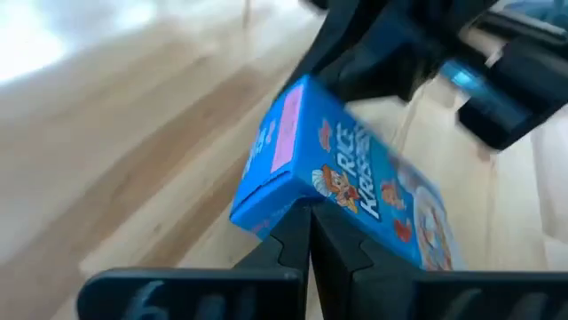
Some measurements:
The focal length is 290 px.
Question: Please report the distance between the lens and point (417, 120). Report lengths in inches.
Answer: Roughly 11.7 in

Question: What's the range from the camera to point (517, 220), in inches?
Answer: Roughly 9.3 in

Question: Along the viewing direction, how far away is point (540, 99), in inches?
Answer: Roughly 4.9 in

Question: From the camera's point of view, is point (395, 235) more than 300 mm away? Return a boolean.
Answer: False

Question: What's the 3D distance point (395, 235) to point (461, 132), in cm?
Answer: Roughly 23.7 cm

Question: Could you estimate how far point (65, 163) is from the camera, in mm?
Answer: Roughly 191 mm

